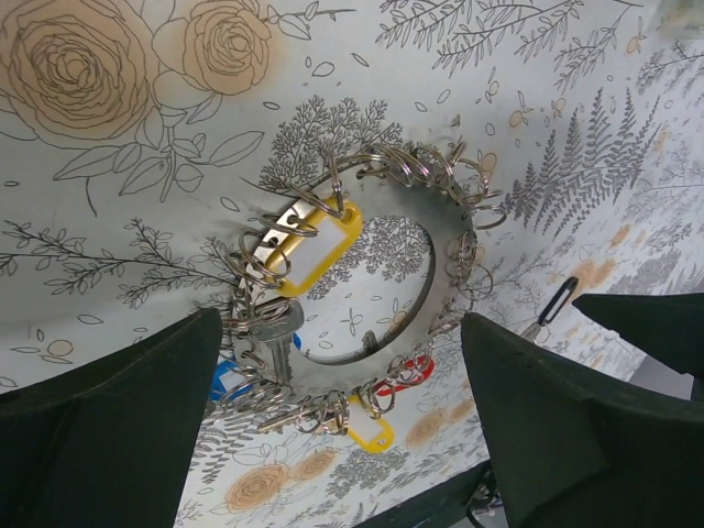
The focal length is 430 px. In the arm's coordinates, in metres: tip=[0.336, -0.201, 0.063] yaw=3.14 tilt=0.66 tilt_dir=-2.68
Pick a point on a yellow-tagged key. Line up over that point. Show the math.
Yellow-tagged key: at (311, 255)
Going straight down, the gripper lands at: (288, 269)
Offset right in the picture ≈ 0.011 m
Offset up in the picture ≈ 0.003 m
Picture right, in the arm's axes = (cos(yaw), sin(yaw)) = (cos(3.14), sin(3.14)) = (-1.000, 0.002)
Picture up, in the arm's axes = (-sin(yaw), cos(yaw)) = (-0.002, -1.000)
Move = offset right × picture right + offset up × picture up = 0.011 × (-1.000, 0.002) + 0.003 × (-0.002, -1.000) = (-0.011, -0.003) m
Target = tip + move = (0.336, -0.201) + (-0.011, -0.003) = (0.325, -0.204) m
Length of the move = √((-0.011)² + (-0.003)²) = 0.011 m
Lined up to begin with (within 0.02 m)? 0.011 < 0.02, so yes
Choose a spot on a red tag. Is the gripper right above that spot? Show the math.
Red tag: at (382, 389)
Going straight down, the gripper lands at: (288, 269)
Offset right in the picture ≈ 0.060 m
Offset up in the picture ≈ -0.119 m
Picture right, in the arm's axes = (cos(yaw), sin(yaw)) = (cos(3.14), sin(3.14)) = (-1.000, 0.002)
Picture up, in the arm's axes = (-sin(yaw), cos(yaw)) = (-0.002, -1.000)
Move = offset right × picture right + offset up × picture up = 0.060 × (-1.000, 0.002) + (-0.119) × (-0.002, -1.000) = (-0.060, 0.119) m
Target = tip + move = (0.336, -0.201) + (-0.060, 0.119) = (0.276, -0.082) m
Length of the move = √((-0.060)² + 0.119²) = 0.133 m
Lined up (within 0.02 m)? 0.133 ≥ 0.02, so no
